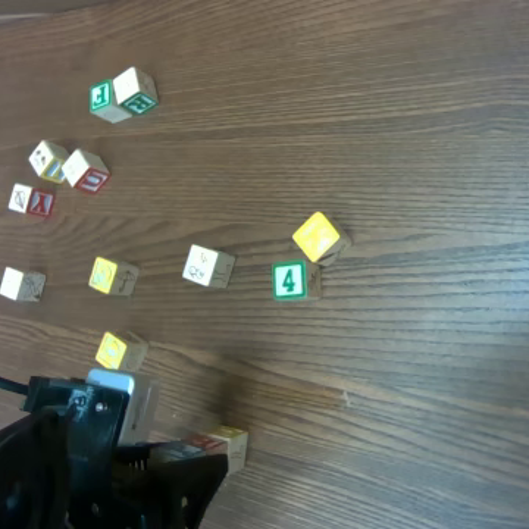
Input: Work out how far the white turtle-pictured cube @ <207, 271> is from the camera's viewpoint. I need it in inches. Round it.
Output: Estimated at 16 in.
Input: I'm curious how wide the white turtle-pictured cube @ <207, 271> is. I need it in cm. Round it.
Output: Looks like 4 cm.
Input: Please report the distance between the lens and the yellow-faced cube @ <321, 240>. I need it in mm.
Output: I'd say 369 mm.
